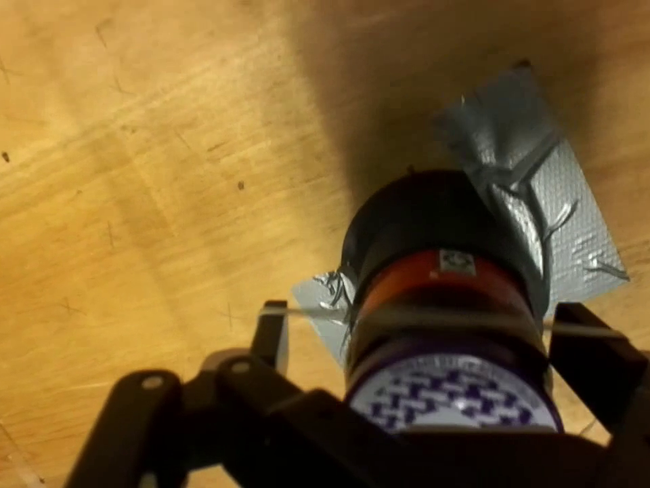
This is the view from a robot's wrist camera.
measured depth of the jar at column 441, row 277: 0.184 metres
measured depth of the lid at column 453, row 394: 0.151 metres
measured depth of the surface at column 449, row 32: 0.228 metres
measured depth of the surface at column 373, row 280: 0.210 metres
measured depth of the surface at column 560, row 324: 0.154 metres
measured depth of the surface at column 617, row 66: 0.221 metres
camera depth of the surface at column 181, row 256: 0.301 metres
depth at the surface at column 326, row 95: 0.249 metres
